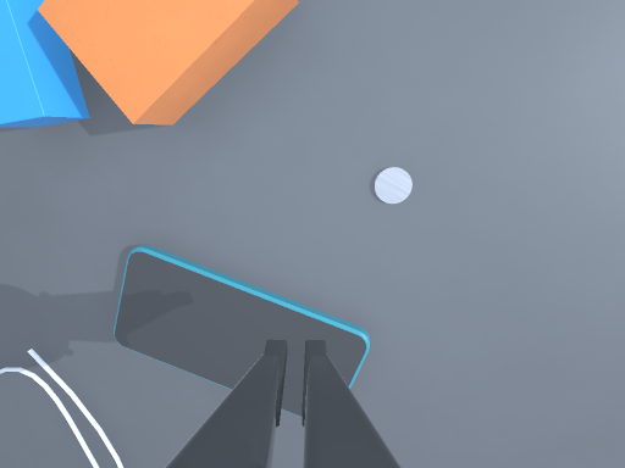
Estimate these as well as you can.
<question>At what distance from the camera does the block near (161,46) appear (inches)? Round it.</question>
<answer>6 in</answer>
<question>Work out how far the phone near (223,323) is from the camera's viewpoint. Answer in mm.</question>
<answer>206 mm</answer>
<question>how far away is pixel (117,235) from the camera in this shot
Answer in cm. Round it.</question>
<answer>21 cm</answer>
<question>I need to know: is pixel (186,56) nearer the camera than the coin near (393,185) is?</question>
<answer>yes</answer>
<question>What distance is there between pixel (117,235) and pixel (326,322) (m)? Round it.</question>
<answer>0.14 m</answer>
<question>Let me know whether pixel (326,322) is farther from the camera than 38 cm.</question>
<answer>no</answer>
